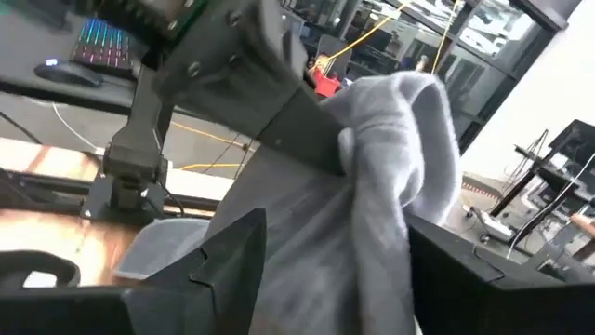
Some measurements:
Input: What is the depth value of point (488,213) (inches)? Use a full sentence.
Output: The range from the camera to point (488,213) is 142.5in.
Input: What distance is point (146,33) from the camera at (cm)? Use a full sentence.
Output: Point (146,33) has a depth from the camera of 12.3cm.
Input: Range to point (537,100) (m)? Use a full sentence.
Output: The range from the camera to point (537,100) is 4.101m.
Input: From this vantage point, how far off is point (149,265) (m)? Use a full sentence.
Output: Point (149,265) sits 0.471m from the camera.
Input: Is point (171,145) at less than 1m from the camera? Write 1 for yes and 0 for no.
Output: 0
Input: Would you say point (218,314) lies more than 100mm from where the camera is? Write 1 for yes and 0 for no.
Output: 0
